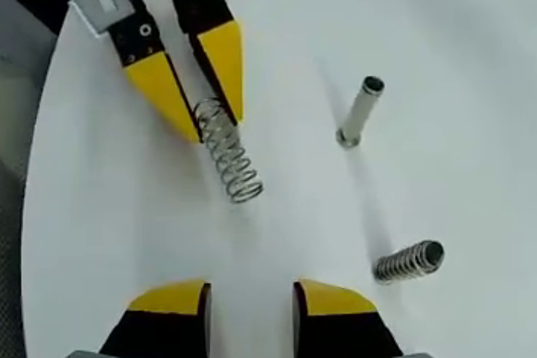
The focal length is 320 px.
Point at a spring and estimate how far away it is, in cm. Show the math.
Pixel: (219, 134)
Edges: (204, 99), (249, 198)
Apparent size = sqrt((249 - 204)^2 + (198 - 99)^2) = 109 px
Physical size ≈ 5.3 cm
Depth = focal length * physical size / apparent size = 320 * 5.3 / 109 = 15.6 cm
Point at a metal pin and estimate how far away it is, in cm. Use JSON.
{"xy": [347, 134], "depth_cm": 19.6}
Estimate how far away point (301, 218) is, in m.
0.181
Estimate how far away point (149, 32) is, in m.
0.142
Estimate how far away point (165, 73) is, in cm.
14.2
